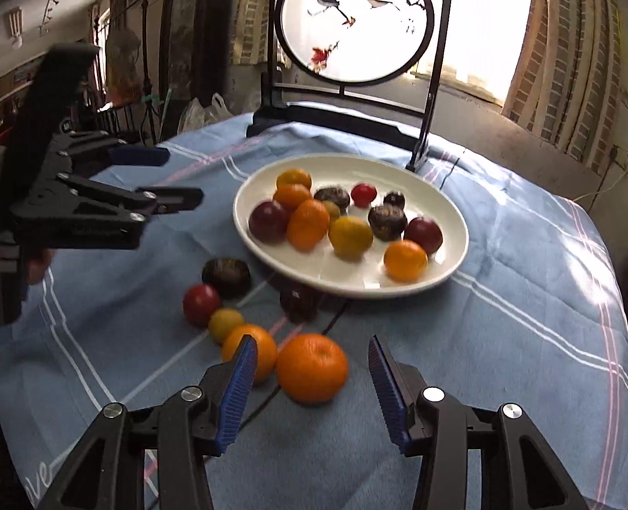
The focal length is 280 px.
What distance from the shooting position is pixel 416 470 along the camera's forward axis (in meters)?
0.126

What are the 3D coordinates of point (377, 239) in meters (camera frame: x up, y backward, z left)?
(0.017, -0.289, -0.067)

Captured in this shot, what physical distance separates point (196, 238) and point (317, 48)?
1.396 feet

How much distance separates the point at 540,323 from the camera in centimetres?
21.8

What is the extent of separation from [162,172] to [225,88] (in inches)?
55.12

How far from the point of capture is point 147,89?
161.1 cm

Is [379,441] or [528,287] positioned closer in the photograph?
[379,441]

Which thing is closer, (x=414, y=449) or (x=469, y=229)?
(x=414, y=449)

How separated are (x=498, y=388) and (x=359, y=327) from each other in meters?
0.131

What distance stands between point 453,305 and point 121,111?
338.1 centimetres

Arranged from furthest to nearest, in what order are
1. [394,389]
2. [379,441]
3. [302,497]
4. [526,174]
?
[526,174] → [379,441] → [302,497] → [394,389]

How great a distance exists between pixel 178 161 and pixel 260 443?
1.488 feet

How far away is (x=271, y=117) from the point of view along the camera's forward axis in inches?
22.27

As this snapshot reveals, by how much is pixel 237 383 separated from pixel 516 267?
34.7cm

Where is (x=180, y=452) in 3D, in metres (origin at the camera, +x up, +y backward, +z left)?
(-0.046, -0.047, 0.031)

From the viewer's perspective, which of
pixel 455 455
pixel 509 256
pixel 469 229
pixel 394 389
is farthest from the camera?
pixel 469 229

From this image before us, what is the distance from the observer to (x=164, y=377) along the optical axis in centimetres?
16.4

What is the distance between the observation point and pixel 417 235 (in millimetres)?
254

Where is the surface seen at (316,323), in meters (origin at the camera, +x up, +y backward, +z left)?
(-0.054, -0.215, -0.002)

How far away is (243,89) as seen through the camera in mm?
1390

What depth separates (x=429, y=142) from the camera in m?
0.562

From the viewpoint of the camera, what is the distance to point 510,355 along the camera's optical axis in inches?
7.56
